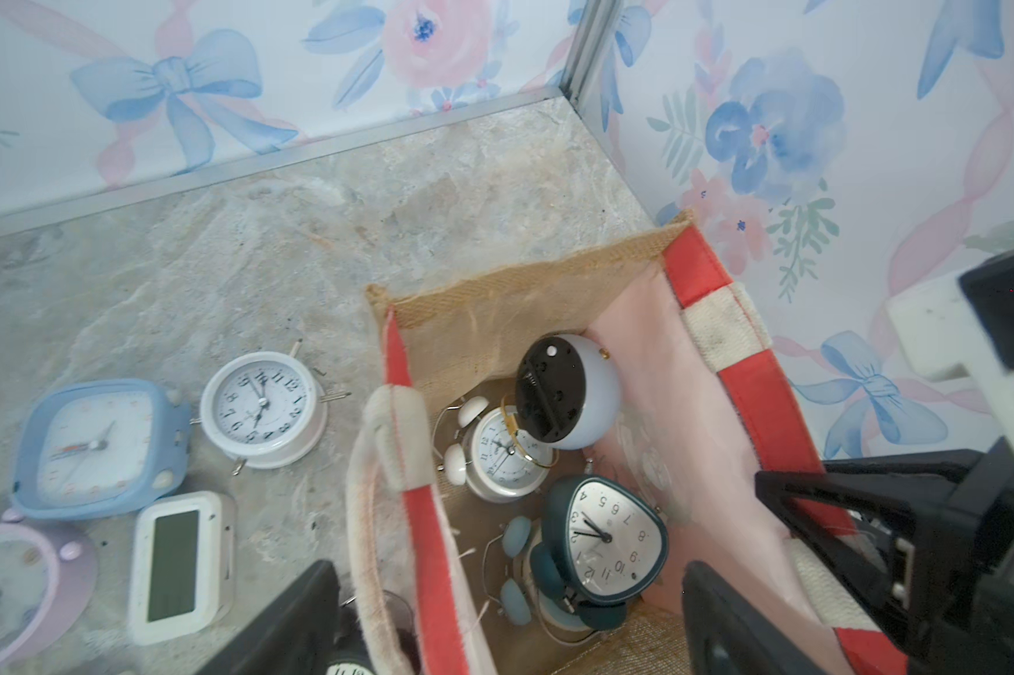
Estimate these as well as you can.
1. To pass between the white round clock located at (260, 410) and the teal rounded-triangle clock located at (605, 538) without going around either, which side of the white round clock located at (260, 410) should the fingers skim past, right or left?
right
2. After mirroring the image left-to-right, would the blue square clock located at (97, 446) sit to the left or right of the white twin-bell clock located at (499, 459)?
right
